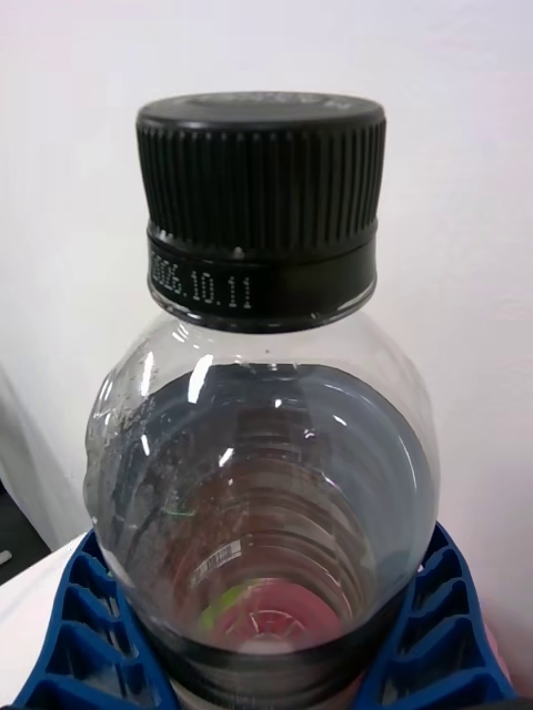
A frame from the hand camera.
Prompt: Depth of the surface at (418,153) from the viewer in cm?
Response: 18.6 cm

Prompt: Determine the additional camera distance of the surface at (28,536) over the surface at (56,275). Give it in cm.
Response: 154.1 cm

Prompt: From where this photo was taken, how far away is the surface at (59,344) in cm?
Response: 67.8 cm

Prompt: How far is the surface at (493,250) from where the picture was taken in cm?
Response: 17.8 cm

Prompt: Work out how far the surface at (463,394) is from the camera's viewpoint. Give it in cm.
Response: 21.1 cm

Prompt: What's the distance from my viewpoint to the surface at (32,548) in cm?
Response: 204.5 cm

